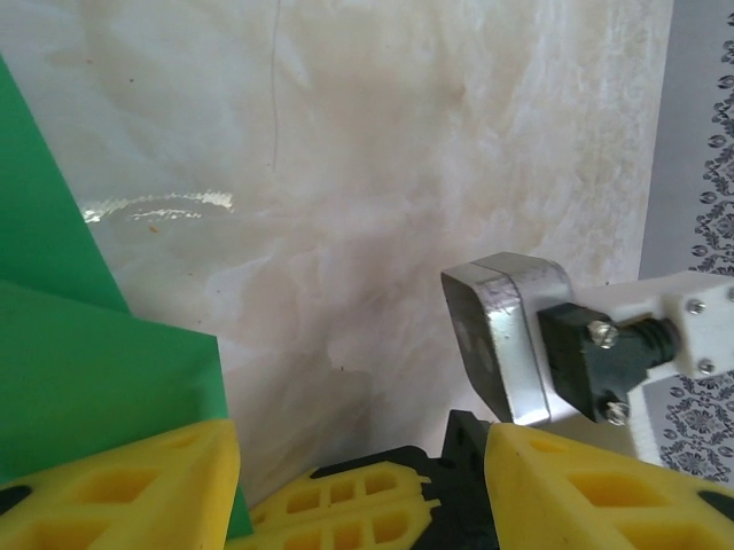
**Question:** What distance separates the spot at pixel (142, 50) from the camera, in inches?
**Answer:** 3.7 in.

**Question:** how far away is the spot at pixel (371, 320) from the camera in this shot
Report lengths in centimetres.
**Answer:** 16.3 cm.

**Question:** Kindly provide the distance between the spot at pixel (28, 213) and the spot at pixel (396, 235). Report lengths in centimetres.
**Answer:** 11.3 cm.

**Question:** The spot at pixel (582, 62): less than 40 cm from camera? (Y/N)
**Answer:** Y.

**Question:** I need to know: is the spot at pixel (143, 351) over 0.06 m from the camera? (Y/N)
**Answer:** Y.

